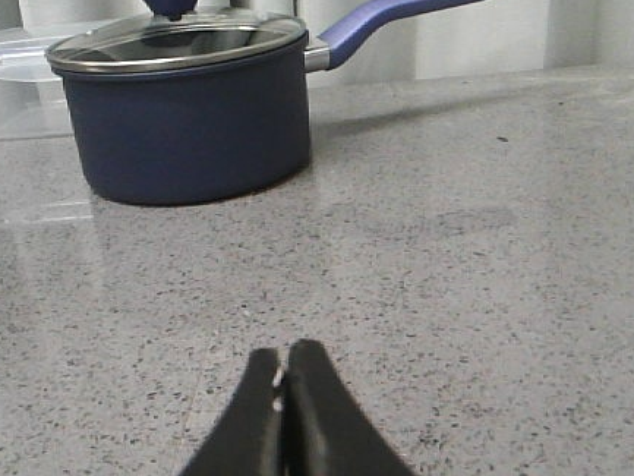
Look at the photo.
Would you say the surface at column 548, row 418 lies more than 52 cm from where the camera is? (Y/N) N.
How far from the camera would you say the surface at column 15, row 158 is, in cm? 55.6 cm.
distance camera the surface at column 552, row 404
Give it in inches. 10.0 in.
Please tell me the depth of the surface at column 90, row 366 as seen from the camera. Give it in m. 0.292 m.
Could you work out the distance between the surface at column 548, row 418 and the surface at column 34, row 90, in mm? 485 mm.
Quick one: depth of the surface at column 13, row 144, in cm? 59.0 cm.
